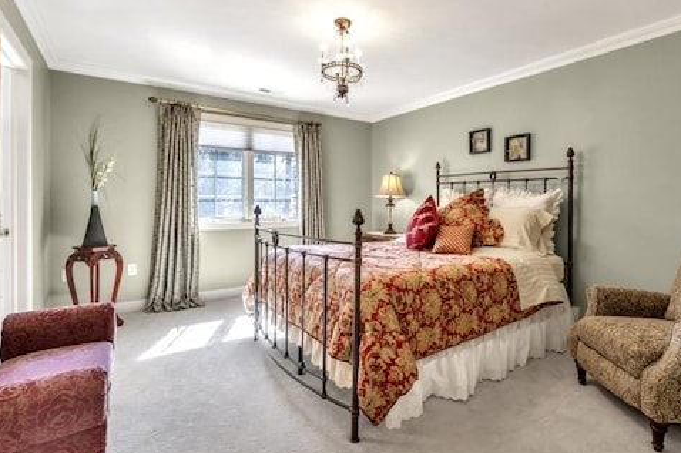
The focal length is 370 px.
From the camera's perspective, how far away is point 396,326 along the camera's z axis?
201 centimetres

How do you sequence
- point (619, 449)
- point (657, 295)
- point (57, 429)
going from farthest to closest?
point (657, 295), point (619, 449), point (57, 429)

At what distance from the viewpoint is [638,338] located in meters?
1.85

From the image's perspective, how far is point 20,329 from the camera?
1.97 meters

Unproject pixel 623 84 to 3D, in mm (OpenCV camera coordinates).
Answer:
(2259, -1130, 2693)

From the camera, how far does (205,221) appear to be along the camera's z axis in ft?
15.1

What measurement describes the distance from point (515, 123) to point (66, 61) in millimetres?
4385

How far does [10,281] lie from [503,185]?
164 inches

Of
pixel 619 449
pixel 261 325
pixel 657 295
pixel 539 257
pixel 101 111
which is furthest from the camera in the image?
pixel 101 111

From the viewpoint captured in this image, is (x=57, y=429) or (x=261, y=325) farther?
(x=261, y=325)

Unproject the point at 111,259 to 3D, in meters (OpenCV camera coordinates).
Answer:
(-2.28, 0.32, 4.09)

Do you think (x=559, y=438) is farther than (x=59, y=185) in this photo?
No

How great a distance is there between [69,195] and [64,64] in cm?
125

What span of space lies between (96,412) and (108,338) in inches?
34.6

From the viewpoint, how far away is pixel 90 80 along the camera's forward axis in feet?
13.0

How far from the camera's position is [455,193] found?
3.90 metres

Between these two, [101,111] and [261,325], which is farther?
[101,111]

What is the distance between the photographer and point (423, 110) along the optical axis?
15.4ft

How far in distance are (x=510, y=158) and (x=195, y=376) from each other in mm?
3313

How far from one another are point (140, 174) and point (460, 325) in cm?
364

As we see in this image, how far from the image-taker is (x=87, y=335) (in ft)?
6.78

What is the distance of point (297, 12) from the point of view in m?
2.52

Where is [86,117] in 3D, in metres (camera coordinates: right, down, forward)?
(-2.50, -1.10, 3.96)
